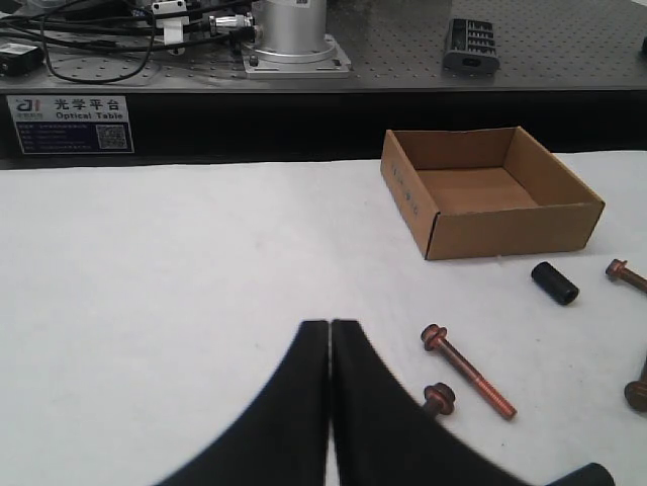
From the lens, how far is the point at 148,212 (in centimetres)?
45.8

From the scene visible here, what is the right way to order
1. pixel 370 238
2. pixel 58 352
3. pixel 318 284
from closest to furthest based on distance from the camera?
1. pixel 58 352
2. pixel 318 284
3. pixel 370 238

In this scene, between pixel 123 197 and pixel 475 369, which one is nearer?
pixel 475 369

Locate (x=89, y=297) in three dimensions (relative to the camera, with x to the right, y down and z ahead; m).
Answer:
(-0.172, 0.055, 0.368)

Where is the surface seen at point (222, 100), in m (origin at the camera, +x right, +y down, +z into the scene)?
(-0.114, -0.135, 0.561)

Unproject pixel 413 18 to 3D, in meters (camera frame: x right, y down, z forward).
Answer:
(0.151, -0.341, 0.846)

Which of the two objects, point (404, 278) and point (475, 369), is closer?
point (475, 369)

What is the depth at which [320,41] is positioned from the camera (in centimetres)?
62.5

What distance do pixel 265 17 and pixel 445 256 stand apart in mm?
369

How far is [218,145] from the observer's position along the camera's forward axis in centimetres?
59.3

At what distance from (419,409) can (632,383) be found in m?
0.31

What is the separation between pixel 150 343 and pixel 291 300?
103 millimetres

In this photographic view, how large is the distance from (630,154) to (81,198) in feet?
2.02

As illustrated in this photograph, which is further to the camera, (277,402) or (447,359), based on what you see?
(447,359)

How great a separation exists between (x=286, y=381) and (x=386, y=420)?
20 mm

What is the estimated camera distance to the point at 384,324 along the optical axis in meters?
0.36

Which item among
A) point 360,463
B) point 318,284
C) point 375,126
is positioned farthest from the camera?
point 375,126

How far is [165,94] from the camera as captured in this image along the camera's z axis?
1.804 feet

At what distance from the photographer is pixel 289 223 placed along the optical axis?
45.6 centimetres

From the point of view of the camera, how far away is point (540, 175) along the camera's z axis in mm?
497

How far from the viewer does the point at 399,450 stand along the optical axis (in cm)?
6.7

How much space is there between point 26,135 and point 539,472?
574 millimetres

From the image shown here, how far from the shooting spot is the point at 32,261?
395 millimetres
